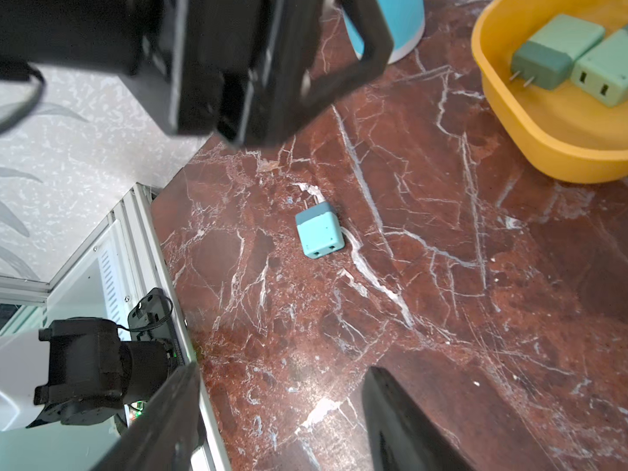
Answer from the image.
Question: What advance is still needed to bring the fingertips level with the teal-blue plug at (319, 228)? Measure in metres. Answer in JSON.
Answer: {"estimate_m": 0.202}

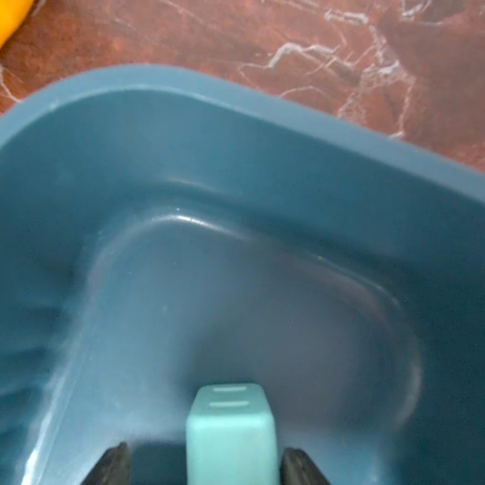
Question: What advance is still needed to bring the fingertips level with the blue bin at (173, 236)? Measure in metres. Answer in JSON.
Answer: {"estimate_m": 0.062}

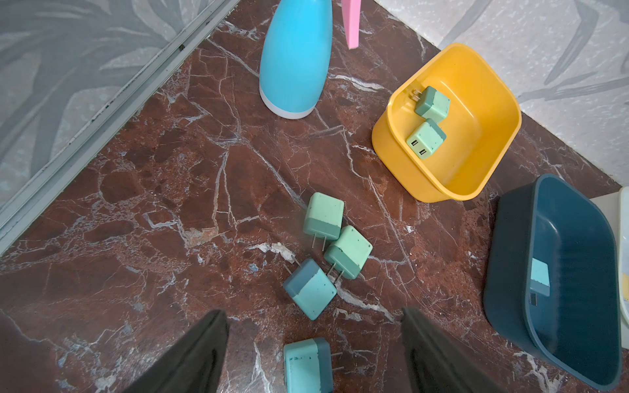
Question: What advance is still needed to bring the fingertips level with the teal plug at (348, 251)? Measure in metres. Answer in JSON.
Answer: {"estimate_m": 0.137}

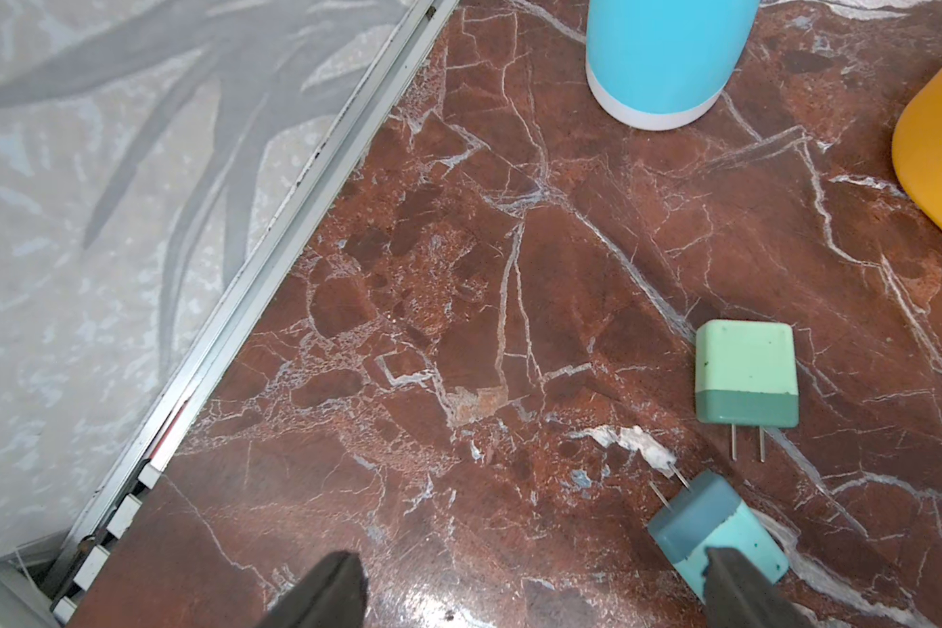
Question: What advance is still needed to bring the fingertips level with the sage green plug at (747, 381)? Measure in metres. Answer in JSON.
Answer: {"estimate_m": 0.112}

